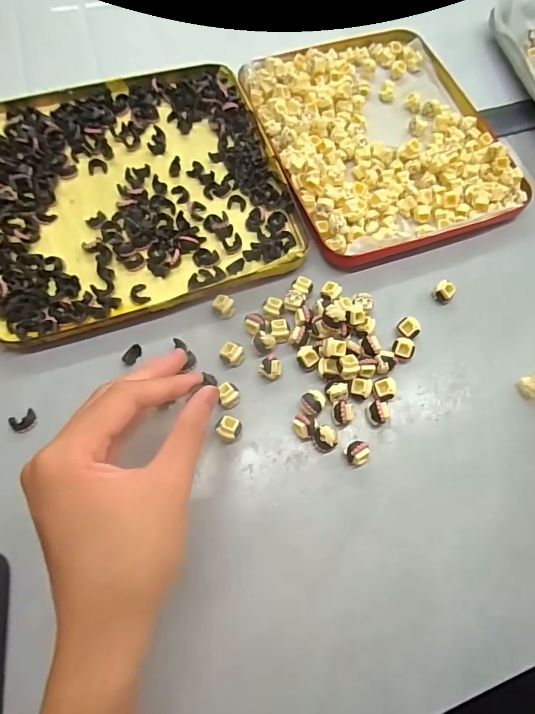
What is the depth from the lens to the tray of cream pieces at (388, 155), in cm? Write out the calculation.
Opposite edges: (333, 42), (432, 247)
True span across the view ≈ 20.8 cm
Apparent span = √((432 − 333)² + (247 − 42)²) = 228 px
Focal length ≈ 410 px
Depth = focal length × true span / apparent span = 410 × 20.8 / 228 = 37.4 cm
